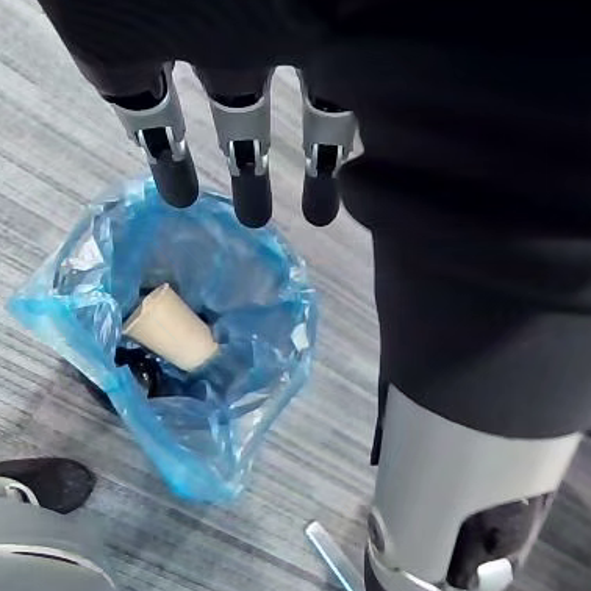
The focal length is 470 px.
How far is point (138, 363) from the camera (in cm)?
51.5
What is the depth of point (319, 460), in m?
0.72
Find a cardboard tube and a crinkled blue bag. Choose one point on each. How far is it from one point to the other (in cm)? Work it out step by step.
Cardboard tube: pixel (177, 329), depth ≈ 51.5 cm
Crinkled blue bag: pixel (243, 430), depth ≈ 48.3 cm
Gap in the image plane ≈ 12.7 cm
Depth gap = 51.5 - 48.3 = 3.2 cm
Total distance = √(gap in the image plane² + depth gap²) = √(12.7² + 3.2²) = 13.1 cm
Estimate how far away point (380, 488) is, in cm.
8.4
